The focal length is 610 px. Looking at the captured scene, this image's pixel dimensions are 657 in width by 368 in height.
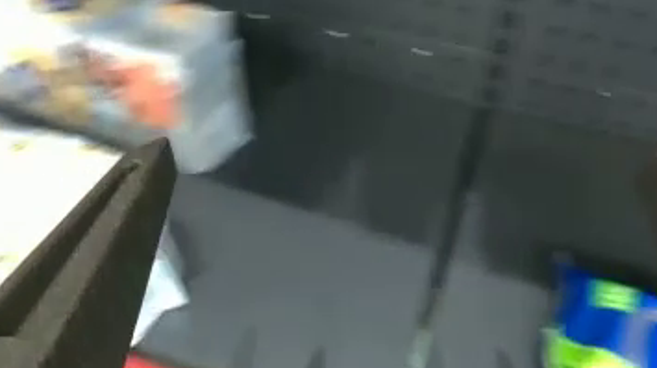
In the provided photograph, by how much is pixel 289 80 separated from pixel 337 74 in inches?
1.68

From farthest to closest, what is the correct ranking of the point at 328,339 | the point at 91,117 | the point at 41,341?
the point at 91,117 → the point at 328,339 → the point at 41,341

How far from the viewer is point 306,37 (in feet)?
1.740

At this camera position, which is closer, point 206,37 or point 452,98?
point 206,37

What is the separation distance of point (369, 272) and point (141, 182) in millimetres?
303

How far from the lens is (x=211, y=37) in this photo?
0.399 metres

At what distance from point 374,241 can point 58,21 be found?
0.258 meters

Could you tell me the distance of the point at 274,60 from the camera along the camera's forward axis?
55.0cm

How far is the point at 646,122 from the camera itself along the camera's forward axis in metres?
0.469

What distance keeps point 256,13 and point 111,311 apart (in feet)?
1.537

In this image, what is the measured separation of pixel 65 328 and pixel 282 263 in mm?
328

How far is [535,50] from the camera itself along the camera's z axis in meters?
0.460

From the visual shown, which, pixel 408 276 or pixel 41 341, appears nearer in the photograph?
pixel 41 341

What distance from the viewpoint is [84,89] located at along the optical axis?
431mm

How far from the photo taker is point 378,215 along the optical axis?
43.3cm

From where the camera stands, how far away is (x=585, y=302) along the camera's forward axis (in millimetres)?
341

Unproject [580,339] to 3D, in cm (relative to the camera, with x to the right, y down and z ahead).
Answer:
(13.9, 8.6, 32.9)

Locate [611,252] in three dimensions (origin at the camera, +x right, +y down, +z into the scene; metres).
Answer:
(0.195, 0.047, 0.409)

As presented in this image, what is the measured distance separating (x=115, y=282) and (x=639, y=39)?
43.4cm

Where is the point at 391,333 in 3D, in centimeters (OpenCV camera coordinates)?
(3.9, 9.3, 37.5)

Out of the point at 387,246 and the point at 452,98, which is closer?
the point at 387,246

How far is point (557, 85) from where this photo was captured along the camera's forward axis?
0.473m

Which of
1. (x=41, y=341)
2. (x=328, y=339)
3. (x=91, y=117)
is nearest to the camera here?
(x=41, y=341)
